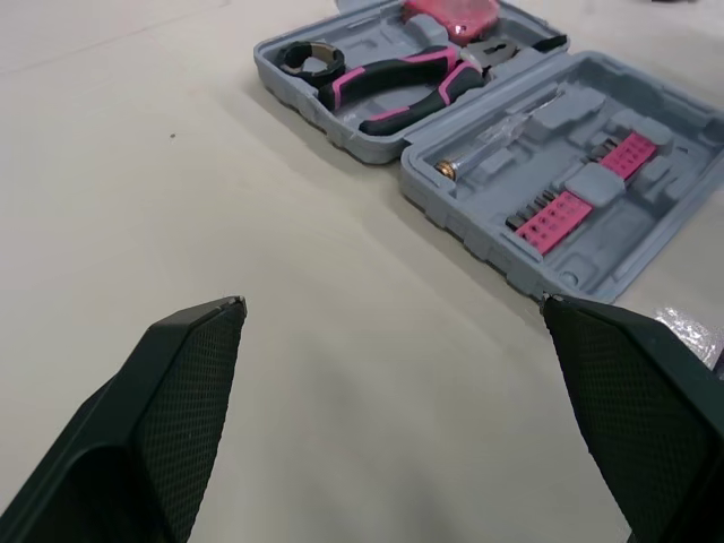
Between the spot at pixel x=502, y=46 and the spot at pixel x=446, y=105, the one that comes first in depth is the spot at pixel x=446, y=105.
The spot at pixel x=577, y=313 and the spot at pixel x=502, y=46 sit about 11.1 inches from each other.
The spot at pixel x=613, y=281 appears at a camera distance of 7.3 inches.
From the viewpoint of this photo, the spot at pixel x=199, y=117 is 10.1 inches away.
The range from the camera to the spot at pixel x=577, y=313 is 3.5 inches.
The spot at pixel x=695, y=321 appears at a camera distance of 7.6 inches.
The spot at pixel x=416, y=87 sits 11.0 inches from the camera.
